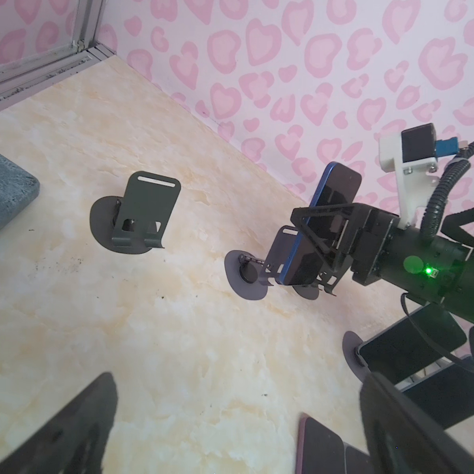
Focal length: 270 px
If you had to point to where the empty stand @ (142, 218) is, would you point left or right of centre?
left
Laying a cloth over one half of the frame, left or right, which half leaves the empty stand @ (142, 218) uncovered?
right
